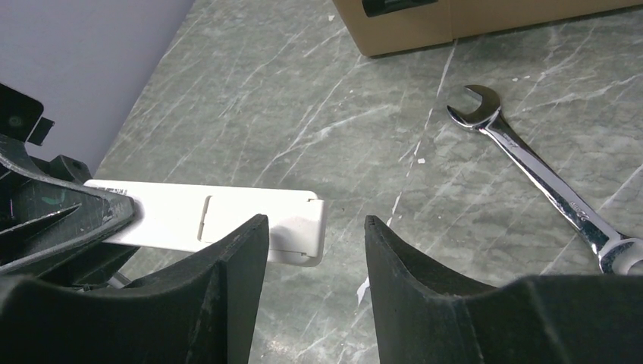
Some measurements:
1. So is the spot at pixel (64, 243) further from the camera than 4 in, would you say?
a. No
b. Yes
b
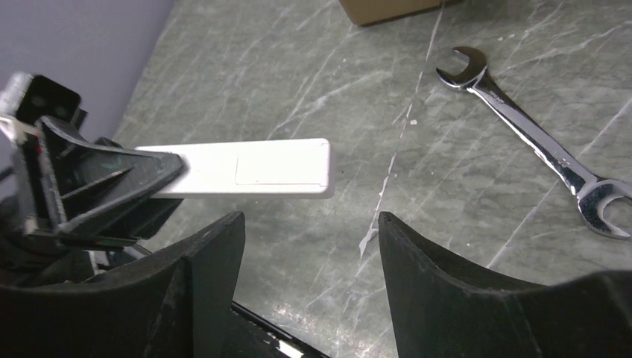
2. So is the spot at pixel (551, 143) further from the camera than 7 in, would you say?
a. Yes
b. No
a
